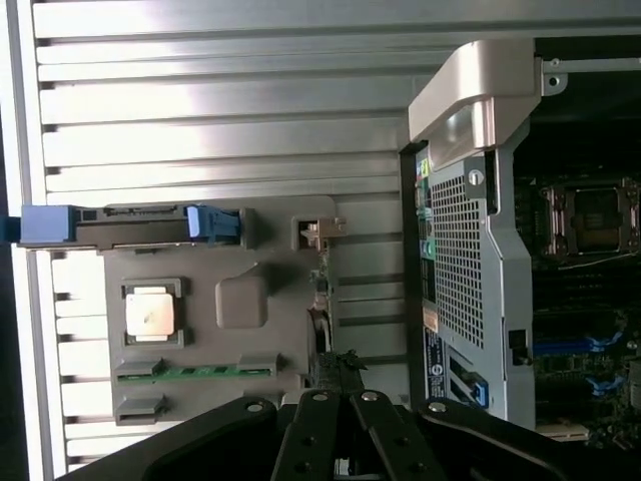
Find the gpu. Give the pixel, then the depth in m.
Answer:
[321,337], 0.296 m

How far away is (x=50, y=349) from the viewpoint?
373 mm

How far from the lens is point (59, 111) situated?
1.210 ft

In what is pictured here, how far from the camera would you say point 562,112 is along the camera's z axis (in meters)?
0.340

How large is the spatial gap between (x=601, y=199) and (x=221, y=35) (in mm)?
386

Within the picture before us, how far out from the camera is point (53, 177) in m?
0.370

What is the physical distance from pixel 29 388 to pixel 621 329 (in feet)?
1.862

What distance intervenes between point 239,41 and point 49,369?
361 millimetres

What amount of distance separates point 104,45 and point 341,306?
0.333m

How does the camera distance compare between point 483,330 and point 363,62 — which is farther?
point 363,62

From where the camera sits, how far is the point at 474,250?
245mm

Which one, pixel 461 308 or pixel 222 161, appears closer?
pixel 461 308

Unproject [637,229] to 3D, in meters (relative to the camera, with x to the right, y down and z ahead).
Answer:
(0.296, -0.014, 0.363)

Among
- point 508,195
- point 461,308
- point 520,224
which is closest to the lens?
point 508,195

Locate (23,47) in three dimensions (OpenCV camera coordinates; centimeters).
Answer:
(-27.8, -18.5, 36.6)

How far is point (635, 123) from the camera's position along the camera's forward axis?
36.1cm

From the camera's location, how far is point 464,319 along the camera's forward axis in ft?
0.872

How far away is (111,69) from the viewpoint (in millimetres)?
368
